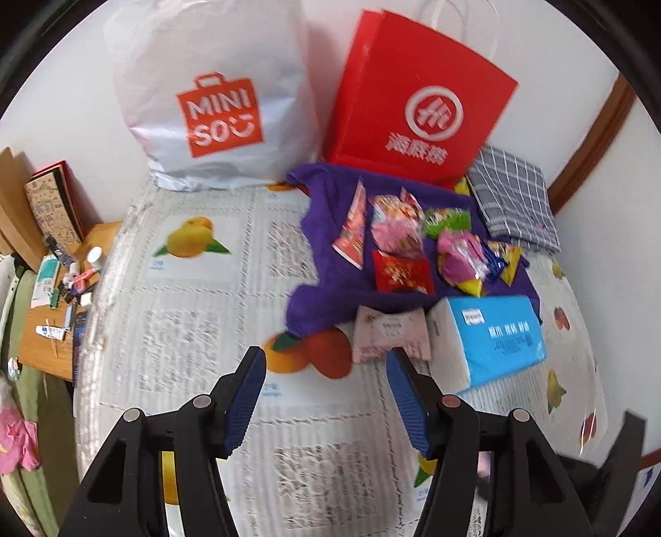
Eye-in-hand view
The depth at the tissue pack at [492, 339] is 20.0 cm.
The vector from the spot at [276, 322] to the red paper bag at [417, 95] has a length of 31.8 cm.
The tabletop at [198, 331] lies at roughly 20.7 cm from the camera.
Measured in 3D, the distance from the pale pink packet at [391, 335] to the snack packets at [417, 244] is 10.2 cm.
